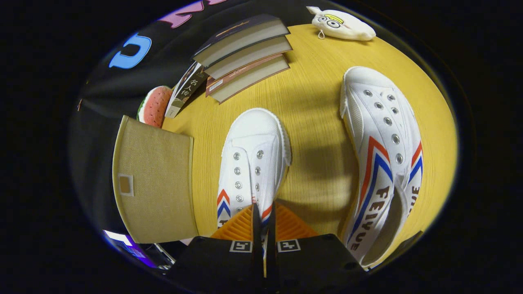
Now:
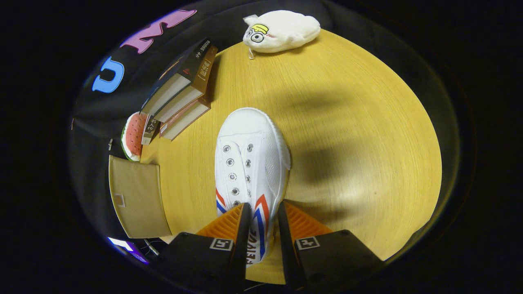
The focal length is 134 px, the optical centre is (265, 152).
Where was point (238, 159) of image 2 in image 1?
[384, 106]
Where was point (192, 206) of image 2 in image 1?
hidden
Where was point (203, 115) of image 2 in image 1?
[279, 73]
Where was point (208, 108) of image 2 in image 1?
[287, 66]
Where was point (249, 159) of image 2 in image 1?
[395, 108]
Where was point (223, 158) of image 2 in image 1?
[369, 103]
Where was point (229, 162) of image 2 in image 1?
[377, 108]
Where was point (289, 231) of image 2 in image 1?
on the gripper
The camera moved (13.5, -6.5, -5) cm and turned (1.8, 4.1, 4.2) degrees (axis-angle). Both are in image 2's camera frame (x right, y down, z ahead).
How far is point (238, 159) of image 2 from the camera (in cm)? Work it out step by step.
In image 1: (384, 106)
Lens distortion: too large to triangulate
Depth by eye ≈ 14.2 cm
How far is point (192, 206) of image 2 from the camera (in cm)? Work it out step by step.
In image 1: hidden, so can't triangulate
Depth by eye ≈ 22.8 cm
